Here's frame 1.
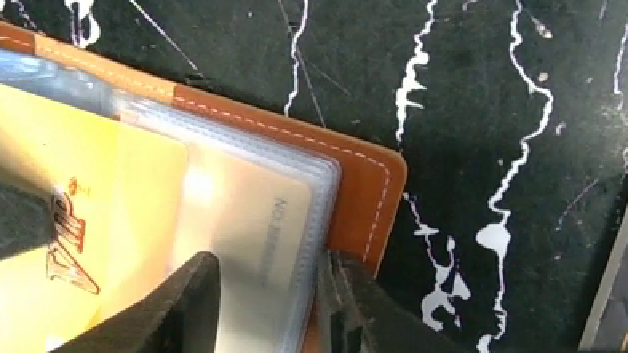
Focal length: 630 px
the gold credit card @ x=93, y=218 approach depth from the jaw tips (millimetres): 13
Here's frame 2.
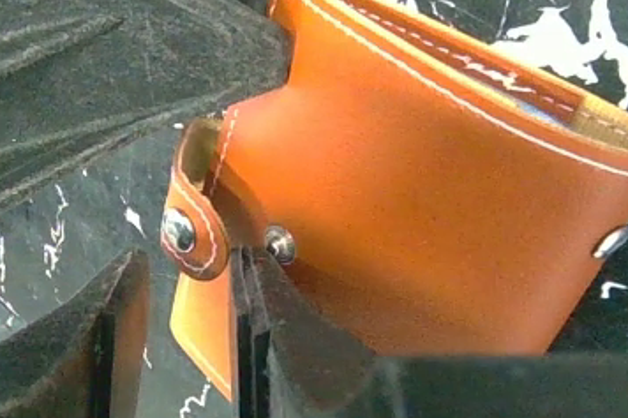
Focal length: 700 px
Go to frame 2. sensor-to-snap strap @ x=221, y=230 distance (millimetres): 146
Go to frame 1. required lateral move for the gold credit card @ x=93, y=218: left
